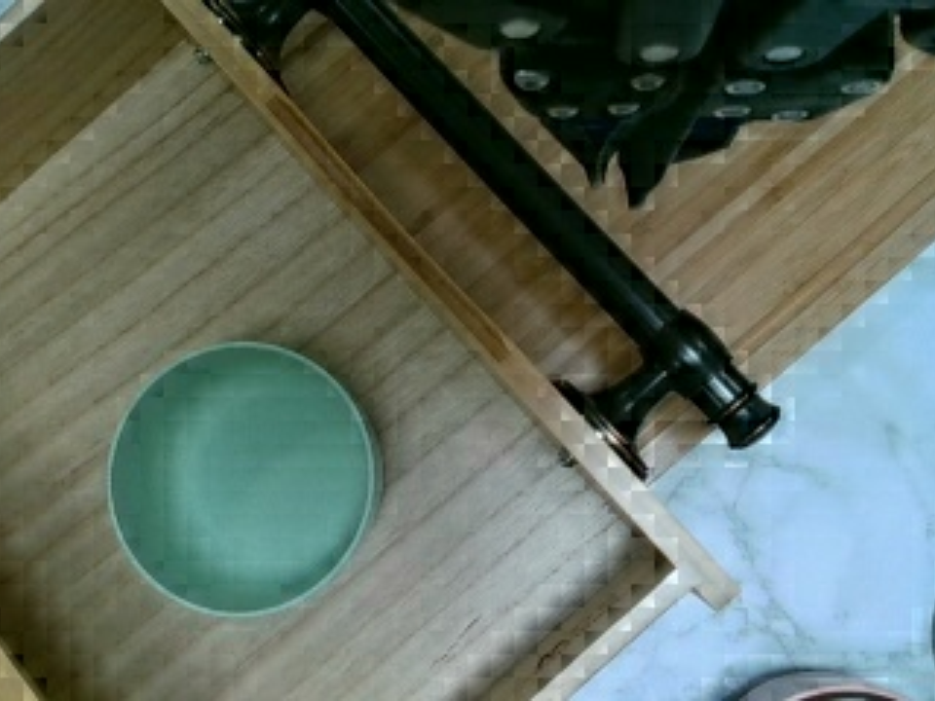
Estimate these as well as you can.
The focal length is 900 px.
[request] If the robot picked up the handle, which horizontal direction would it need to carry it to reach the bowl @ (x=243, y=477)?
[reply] Left
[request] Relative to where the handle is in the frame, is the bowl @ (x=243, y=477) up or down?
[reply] Down
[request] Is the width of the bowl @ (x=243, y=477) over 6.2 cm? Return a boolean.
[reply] True
